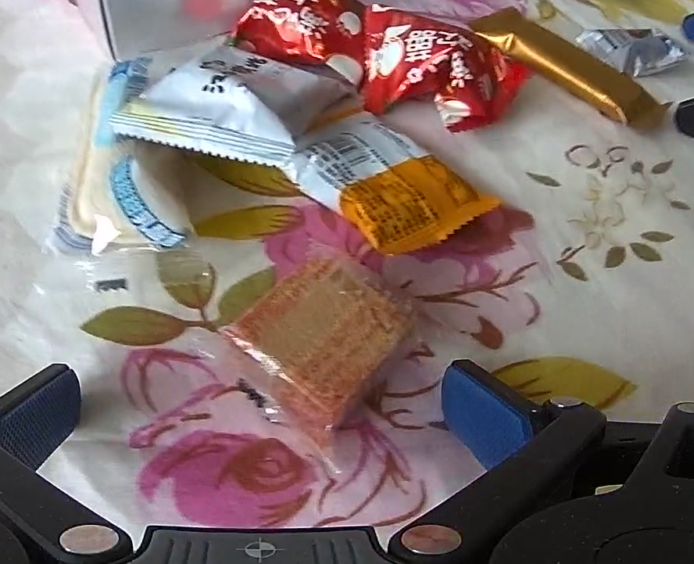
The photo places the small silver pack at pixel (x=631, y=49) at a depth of 26.3 centimeters.
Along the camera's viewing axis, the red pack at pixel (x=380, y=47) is 23.0 centimeters out.
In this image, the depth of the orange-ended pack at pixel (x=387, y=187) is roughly 18.7 centimeters.
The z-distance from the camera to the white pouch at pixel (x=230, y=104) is 17.9 centimeters.
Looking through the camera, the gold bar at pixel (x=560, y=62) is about 24.9 centimeters away.
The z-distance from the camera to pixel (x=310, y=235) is 19.0 centimeters.
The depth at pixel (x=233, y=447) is 14.5 centimeters.
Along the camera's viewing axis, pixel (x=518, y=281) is 18.6 centimeters out.
